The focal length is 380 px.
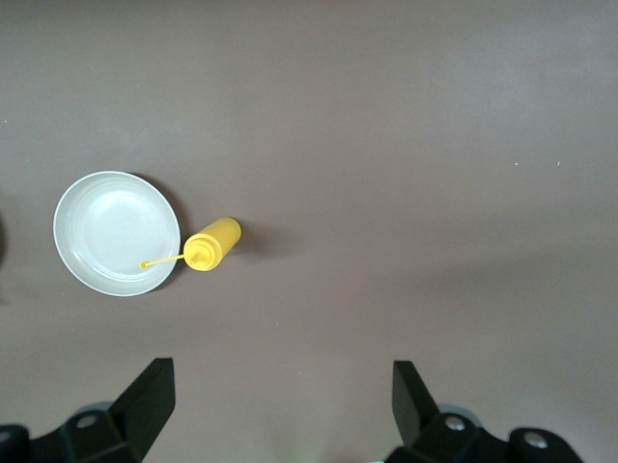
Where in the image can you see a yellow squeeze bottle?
[212,244]

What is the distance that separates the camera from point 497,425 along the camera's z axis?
0.656 m

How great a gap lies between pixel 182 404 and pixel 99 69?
22.32 inches

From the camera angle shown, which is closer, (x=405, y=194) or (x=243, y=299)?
(x=405, y=194)

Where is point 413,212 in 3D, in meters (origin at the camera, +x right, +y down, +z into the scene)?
(0.161, -0.032, 0.588)

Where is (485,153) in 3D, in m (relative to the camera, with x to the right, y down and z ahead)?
(0.266, -0.122, 0.569)

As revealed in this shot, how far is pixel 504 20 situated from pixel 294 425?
0.733 metres

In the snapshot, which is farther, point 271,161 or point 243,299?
point 243,299

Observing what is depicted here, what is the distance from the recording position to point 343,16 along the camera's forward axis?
21.11 inches

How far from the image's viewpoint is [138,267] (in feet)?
1.997

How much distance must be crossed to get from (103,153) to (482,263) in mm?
625

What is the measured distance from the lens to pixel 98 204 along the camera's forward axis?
59.0 cm

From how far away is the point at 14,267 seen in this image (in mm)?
617

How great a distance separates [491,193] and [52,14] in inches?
27.92

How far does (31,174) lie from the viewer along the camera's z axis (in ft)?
1.925

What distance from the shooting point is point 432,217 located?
589 mm

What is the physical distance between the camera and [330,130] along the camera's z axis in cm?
56.6

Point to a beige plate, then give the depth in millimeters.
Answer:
[116, 231], 598 millimeters
